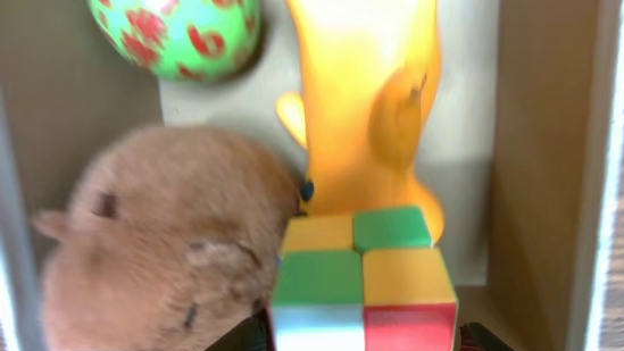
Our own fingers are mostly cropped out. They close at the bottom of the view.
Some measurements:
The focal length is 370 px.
In my own camera frame, to point at the yellow toy near (355, 119) I have to go up.
The sideways correction needed to align the end effector with the multicolour cube near (365, 302) is 0.001 m right.
For alignment with the brown plush near (160, 267), the direction of travel is left.
